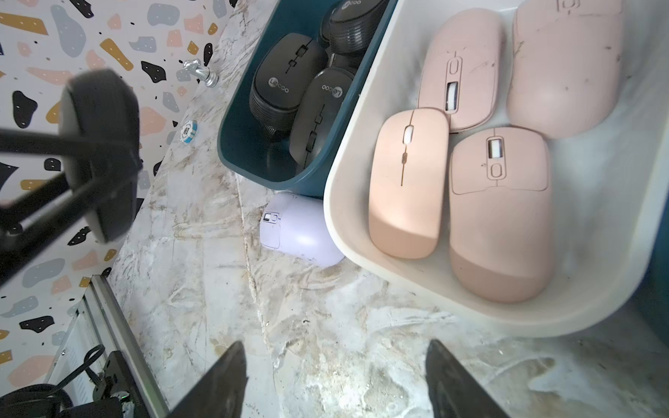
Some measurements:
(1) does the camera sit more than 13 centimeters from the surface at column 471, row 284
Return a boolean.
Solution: True
